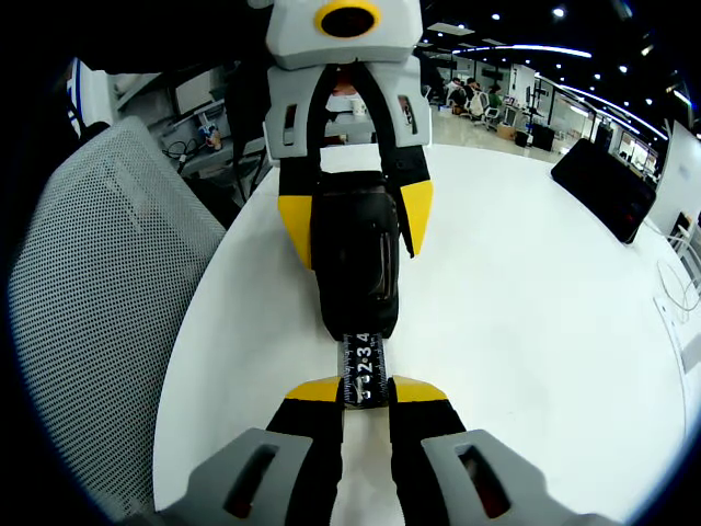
* **deeper object, the surface at <345, 105> vs the black tape measure @ <356, 258>:** The surface at <345, 105>.
* **distance from the surface at <248, 170> to the black tape measure @ <356, 258>:** 55.9 inches.
* **the surface at <196, 208> z-depth:** 8.6 inches.
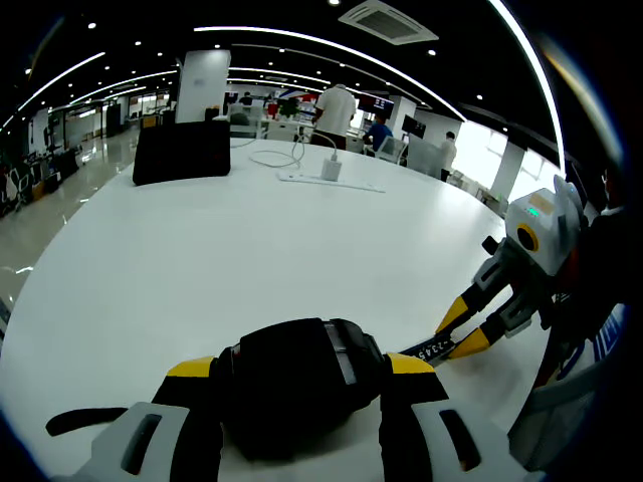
* **deeper object, the surface at <163, 371> vs the case @ <298, 384>:** The surface at <163, 371>.
* **distance from the surface at <239, 327> to the case @ <298, 384>:** 4.7 inches.
* **the surface at <129, 275> z-depth:** 6.6 inches.
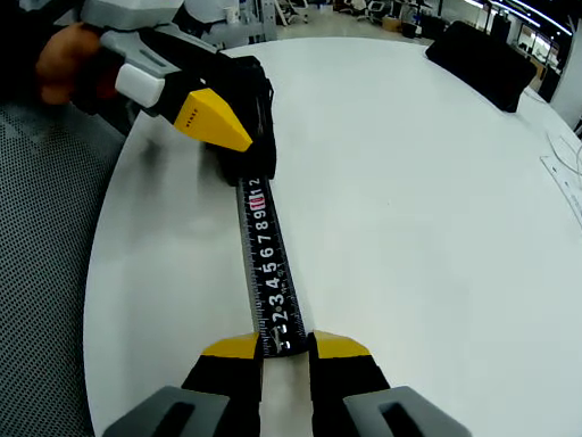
* **deeper object, the blade @ <266, 265> vs the surface at <340, 145>:** The surface at <340, 145>.
* **distance from the blade @ <266, 265> to the surface at <175, 235>:** 3.1 inches.
* **the case @ <249, 112> z-depth:** 6.1 inches.
